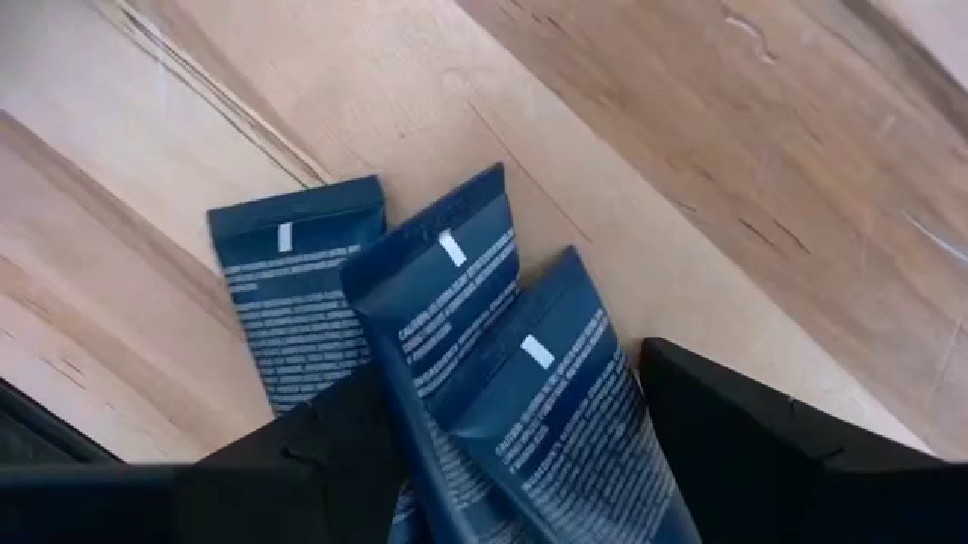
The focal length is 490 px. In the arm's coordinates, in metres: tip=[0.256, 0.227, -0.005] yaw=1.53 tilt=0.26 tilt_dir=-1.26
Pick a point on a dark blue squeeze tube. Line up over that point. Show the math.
Dark blue squeeze tube: pixel (539, 408)
Going straight down, the gripper lands at: (540, 356)
Gap right in the picture ≈ 0.004 m
Gap up in the picture ≈ 0.005 m (measured parallel to the ground, though from here the point appears below the landing spot)
Picture right, in the arm's axes = (cos(yaw), sin(yaw)) = (cos(1.53), sin(1.53)) = (0.041, 0.999)
Picture up, in the arm's axes = (-sin(yaw), cos(yaw)) = (-0.999, 0.041)
Move = gap right × picture right + gap up × picture up = 0.004 × (0.041, 0.999) + 0.005 × (-0.999, 0.041) = (-0.005, 0.004) m
New position = tip + move = (0.256, 0.227) + (-0.005, 0.004) = (0.251, 0.231) m
Length of the move = √((-0.005)² + 0.004²) = 0.006 m
Lined up before moving (within 0.02 m)? 0.006 < 0.02, so yes
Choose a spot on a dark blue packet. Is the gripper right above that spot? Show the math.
Dark blue packet: pixel (288, 236)
Going straight down, the gripper lands at: (540, 356)
Gap right in the picture ≈ -0.056 m
Gap up in the picture ≈ 0.025 m
Picture right, in the arm's axes = (cos(yaw), sin(yaw)) = (cos(1.53), sin(1.53)) = (0.041, 0.999)
Picture up, in the arm's axes = (-sin(yaw), cos(yaw)) = (-0.999, 0.041)
Move = gap right × picture right + gap up × picture up = -0.056 × (0.041, 0.999) + 0.025 × (-0.999, 0.041) = (-0.027, -0.055) m
New position = tip + move = (0.256, 0.227) + (-0.027, -0.055) = (0.229, 0.172) m
Length of the move = √((-0.027)² + (-0.055)²) = 0.061 m
Lined up (within 0.02 m)? 0.061 ≥ 0.02, so no
